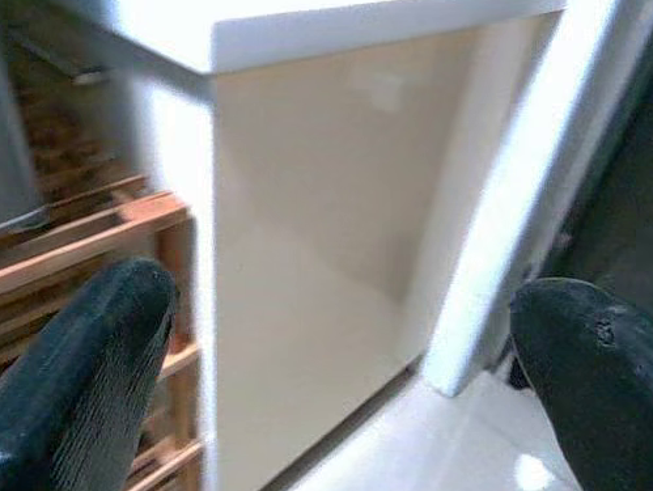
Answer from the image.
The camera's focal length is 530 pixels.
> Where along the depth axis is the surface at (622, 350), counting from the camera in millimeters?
73
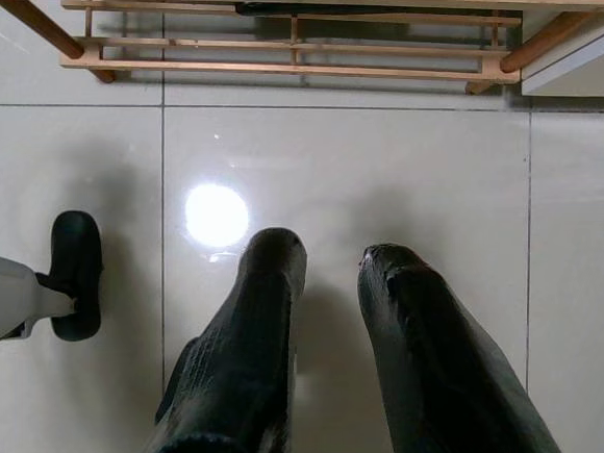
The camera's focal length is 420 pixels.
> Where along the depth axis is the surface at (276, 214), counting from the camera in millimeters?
667
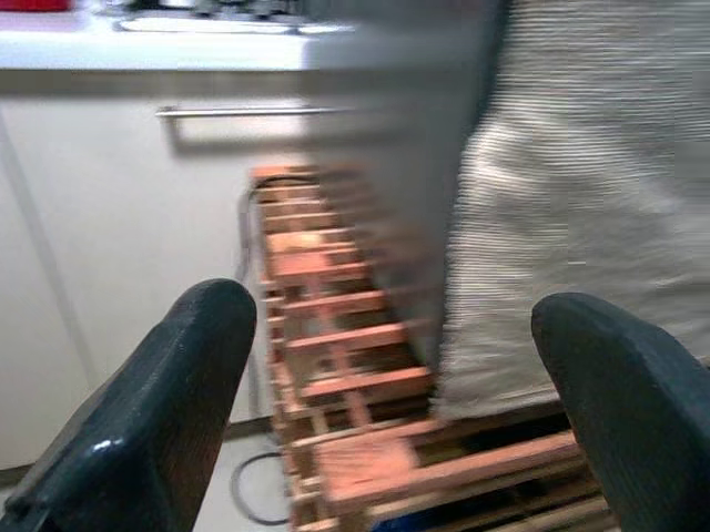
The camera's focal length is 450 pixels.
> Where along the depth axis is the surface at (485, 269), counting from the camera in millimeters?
198
